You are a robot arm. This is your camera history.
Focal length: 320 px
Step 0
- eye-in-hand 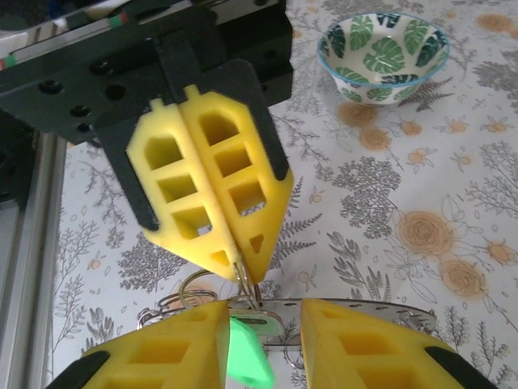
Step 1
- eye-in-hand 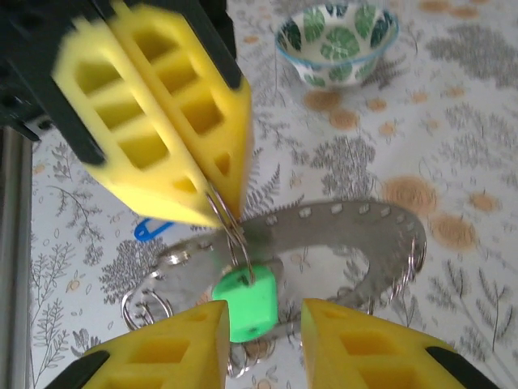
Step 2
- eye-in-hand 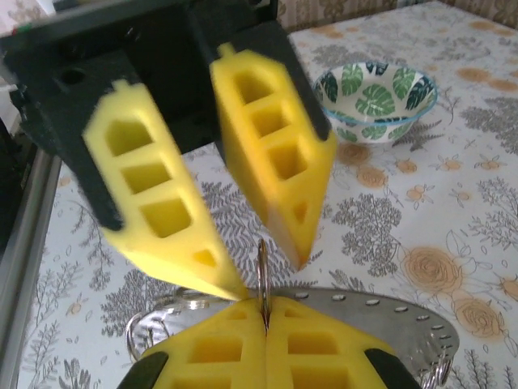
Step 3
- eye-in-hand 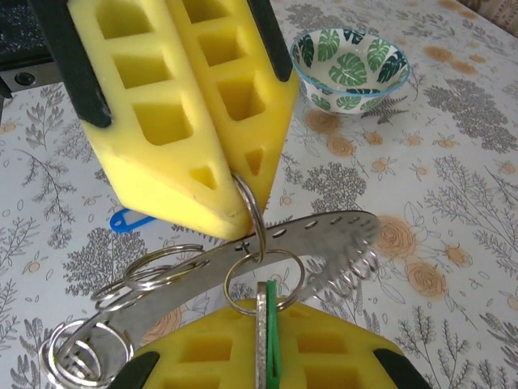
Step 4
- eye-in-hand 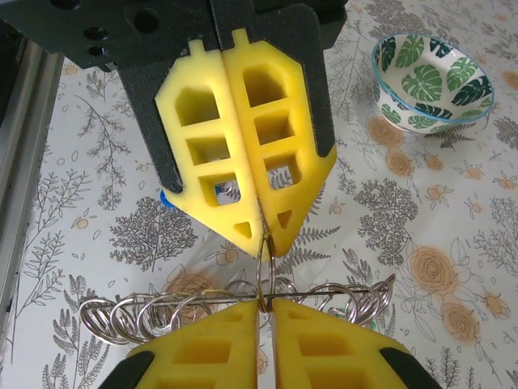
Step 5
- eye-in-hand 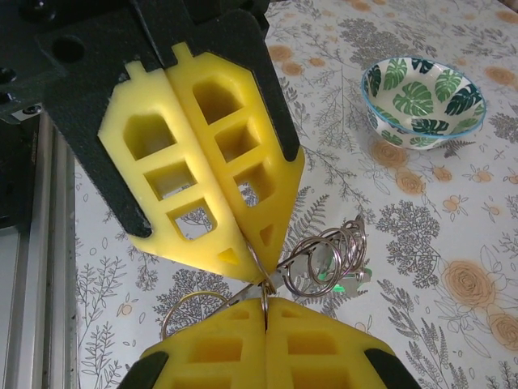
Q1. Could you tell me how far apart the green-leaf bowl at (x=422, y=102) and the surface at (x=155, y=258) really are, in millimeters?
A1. 335

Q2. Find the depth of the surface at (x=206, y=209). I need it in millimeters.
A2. 84

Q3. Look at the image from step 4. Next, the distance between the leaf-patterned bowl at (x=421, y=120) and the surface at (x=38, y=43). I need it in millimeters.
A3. 286

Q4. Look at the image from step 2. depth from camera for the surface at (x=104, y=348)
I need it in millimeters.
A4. 224

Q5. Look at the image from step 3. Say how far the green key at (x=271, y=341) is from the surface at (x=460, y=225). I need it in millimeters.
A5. 270

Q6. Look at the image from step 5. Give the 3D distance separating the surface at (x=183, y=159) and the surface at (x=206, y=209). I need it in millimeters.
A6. 15

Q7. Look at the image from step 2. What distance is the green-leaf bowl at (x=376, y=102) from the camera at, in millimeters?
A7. 369

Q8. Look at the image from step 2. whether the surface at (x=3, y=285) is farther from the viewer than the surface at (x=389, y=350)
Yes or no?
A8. yes

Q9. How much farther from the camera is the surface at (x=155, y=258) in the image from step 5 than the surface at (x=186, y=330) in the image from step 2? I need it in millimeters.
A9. 195

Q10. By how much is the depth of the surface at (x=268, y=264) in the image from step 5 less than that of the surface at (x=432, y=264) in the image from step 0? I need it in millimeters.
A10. 148

